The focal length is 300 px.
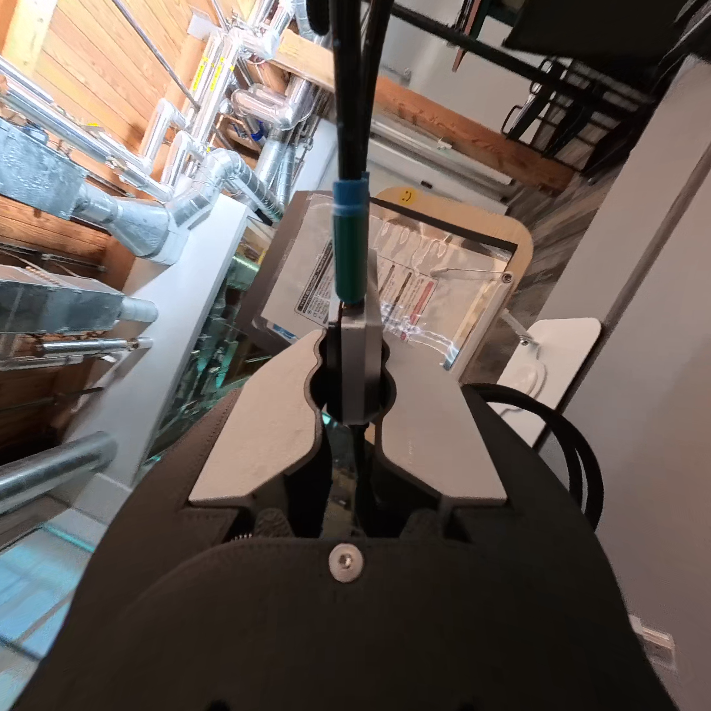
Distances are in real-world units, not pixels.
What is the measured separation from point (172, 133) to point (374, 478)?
360.5cm

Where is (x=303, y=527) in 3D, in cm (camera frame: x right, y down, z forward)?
(-4.3, 14.0, 24.2)

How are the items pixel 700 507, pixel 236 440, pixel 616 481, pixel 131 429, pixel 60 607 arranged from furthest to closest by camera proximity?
pixel 131 429 → pixel 60 607 → pixel 616 481 → pixel 700 507 → pixel 236 440

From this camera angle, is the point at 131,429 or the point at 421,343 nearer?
the point at 421,343

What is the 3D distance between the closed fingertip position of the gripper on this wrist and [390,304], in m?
0.282

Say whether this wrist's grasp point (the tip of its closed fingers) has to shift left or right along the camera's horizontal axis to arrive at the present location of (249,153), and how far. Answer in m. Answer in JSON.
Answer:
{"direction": "left", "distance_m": 1.344}

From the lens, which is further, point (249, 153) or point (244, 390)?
point (249, 153)

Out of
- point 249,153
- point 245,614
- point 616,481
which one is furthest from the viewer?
point 249,153

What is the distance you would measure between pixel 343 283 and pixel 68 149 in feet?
9.818

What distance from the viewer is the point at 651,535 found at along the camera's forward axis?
223mm

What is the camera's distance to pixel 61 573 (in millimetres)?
2392

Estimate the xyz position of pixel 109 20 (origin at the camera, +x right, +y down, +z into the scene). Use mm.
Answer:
(-1653, -2250, 2001)

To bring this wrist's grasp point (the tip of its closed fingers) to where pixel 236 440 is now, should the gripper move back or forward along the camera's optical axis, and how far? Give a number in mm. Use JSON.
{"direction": "back", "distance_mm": 68}

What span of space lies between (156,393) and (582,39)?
338.5 cm

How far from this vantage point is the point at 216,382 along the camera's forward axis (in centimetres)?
454.4

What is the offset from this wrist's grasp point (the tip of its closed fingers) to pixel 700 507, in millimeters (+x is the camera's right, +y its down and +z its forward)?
(238, 113, 61)

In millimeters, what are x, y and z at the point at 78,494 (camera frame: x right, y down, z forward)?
(-2604, 1308, 2806)

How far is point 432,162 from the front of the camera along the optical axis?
13.933 ft

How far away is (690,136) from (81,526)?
4.164m

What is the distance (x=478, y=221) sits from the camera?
38.4cm

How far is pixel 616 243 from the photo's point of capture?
42.1 cm

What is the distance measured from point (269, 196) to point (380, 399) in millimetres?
3457

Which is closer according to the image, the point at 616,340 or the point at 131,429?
the point at 616,340

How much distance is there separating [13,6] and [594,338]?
274.4cm

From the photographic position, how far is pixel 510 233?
36.8 cm

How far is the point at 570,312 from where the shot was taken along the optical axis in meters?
0.443

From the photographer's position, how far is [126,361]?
2.814m
